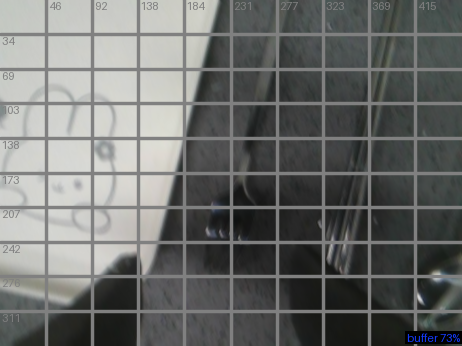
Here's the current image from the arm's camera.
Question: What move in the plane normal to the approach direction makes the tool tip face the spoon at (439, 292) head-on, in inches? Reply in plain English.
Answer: Getting the TCP in line with the spoon at (439, 292) takes 5 in right and 3 in down.

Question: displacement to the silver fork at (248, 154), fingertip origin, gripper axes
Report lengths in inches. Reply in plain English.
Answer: The fingertips will meet the silver fork at (248, 154) after a gripper-frame move of 1 in right, 0 in up and 4 in forward.

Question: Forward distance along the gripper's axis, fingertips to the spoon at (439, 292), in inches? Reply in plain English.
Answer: Ignoring sideways offset, the spoon at (439, 292) is ahead of the fingertips along the tool axis by 3 in.

